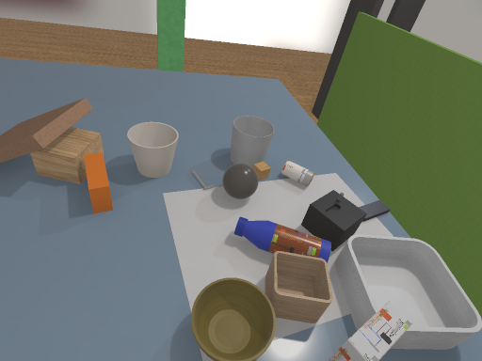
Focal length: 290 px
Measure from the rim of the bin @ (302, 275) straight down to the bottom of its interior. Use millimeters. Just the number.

52

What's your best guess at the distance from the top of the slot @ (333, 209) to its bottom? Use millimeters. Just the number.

6

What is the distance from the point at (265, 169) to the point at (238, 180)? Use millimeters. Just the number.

104

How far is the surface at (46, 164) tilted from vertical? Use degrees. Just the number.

0

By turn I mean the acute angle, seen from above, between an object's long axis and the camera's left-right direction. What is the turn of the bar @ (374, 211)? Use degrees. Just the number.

28

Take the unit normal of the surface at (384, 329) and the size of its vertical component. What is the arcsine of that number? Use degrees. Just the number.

90

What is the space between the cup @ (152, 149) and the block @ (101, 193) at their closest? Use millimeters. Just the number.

47

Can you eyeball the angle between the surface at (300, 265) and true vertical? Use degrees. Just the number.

0

